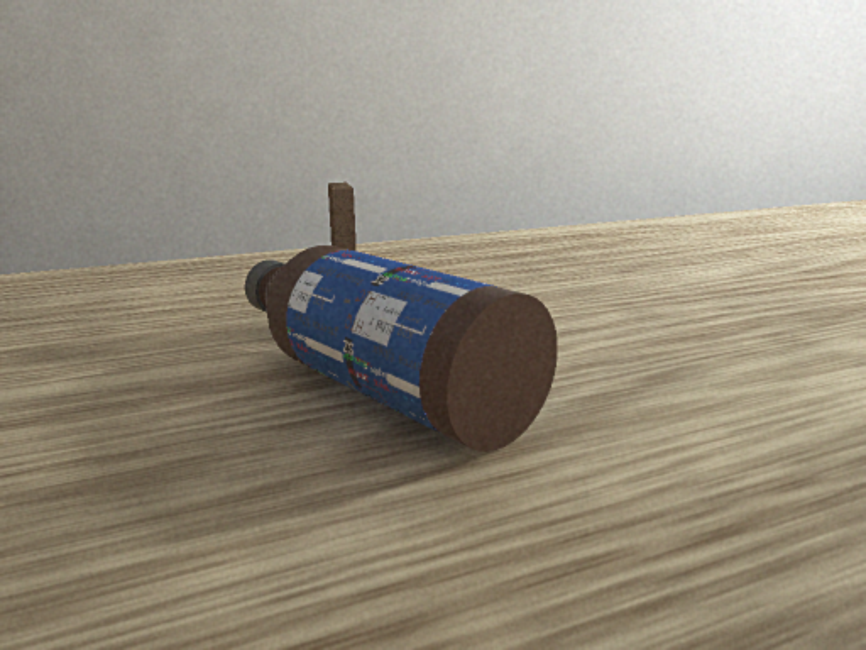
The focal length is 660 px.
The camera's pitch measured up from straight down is 72 degrees.
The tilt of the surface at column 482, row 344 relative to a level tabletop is 90 degrees.
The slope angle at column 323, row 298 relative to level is 56 degrees.
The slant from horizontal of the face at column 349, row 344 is 83 degrees.
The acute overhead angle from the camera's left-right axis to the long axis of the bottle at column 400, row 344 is 48 degrees.
